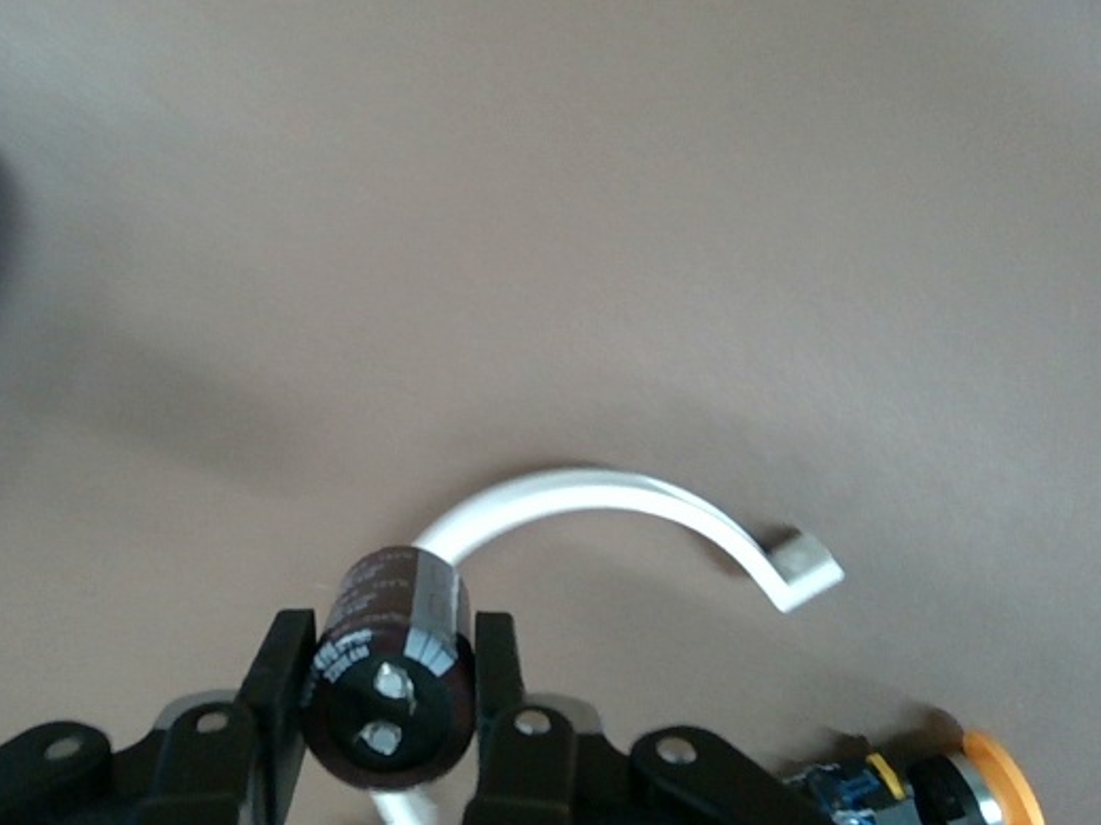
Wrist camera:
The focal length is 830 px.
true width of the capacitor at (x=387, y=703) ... 25 mm.
